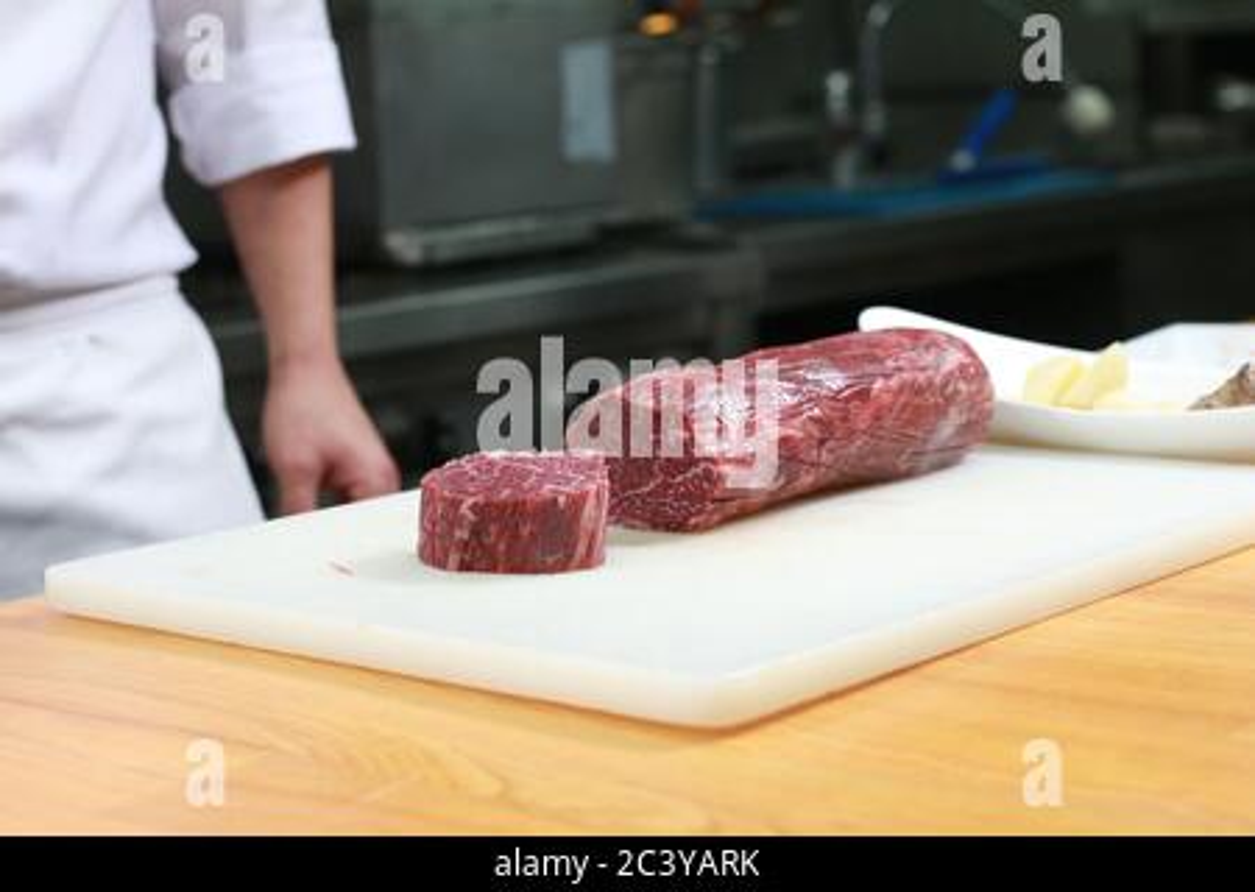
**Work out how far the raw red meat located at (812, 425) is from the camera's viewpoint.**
177.6cm.

